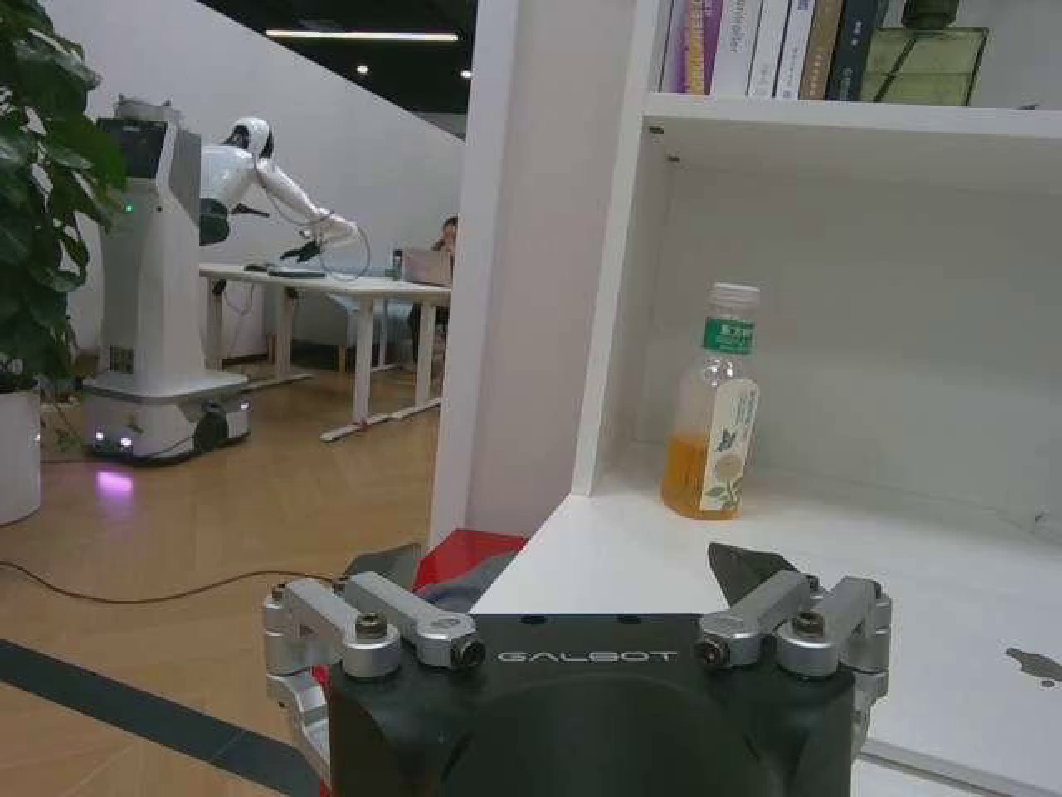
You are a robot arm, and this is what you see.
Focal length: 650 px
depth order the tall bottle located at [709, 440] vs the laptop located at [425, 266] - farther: The laptop.
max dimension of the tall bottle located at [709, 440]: 0.2 metres.
